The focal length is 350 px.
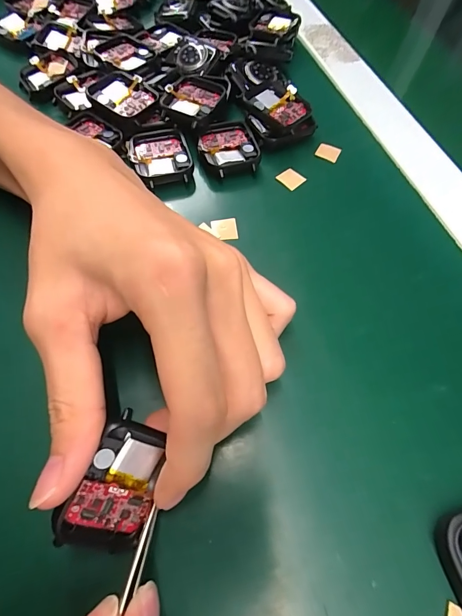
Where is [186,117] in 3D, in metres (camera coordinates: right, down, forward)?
(-0.030, -0.126, 0.229)

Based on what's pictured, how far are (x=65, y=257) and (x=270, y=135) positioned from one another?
16.7 cm

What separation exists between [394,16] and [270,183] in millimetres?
1188

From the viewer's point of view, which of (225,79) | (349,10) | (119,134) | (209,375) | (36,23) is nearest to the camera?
(209,375)

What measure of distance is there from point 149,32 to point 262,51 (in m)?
0.108

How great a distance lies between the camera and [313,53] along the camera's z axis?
0.991 ft

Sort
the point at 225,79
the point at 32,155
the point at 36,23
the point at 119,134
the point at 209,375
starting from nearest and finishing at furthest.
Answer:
the point at 209,375, the point at 32,155, the point at 119,134, the point at 225,79, the point at 36,23

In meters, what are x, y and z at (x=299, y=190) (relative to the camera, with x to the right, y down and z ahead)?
(0.045, -0.077, 0.227)

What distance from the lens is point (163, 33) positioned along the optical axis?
0.295 metres

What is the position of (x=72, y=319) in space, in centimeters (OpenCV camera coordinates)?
(-5.8, 0.4, 12.6)

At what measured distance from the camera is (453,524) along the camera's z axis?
134mm

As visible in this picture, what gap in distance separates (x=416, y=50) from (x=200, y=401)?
89.9 cm

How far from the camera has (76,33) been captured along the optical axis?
0.946 ft

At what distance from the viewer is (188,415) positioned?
107mm

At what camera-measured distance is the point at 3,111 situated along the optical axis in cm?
16.9

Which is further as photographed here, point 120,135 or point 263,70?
point 263,70

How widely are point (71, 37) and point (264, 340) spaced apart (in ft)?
1.036

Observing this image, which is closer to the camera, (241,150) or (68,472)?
(68,472)

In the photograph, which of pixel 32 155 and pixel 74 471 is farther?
pixel 32 155

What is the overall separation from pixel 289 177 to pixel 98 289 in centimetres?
15.8

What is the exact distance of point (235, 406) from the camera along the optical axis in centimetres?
12.8

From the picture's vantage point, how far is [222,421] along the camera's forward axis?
0.111m

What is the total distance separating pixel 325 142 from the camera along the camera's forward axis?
24.4cm
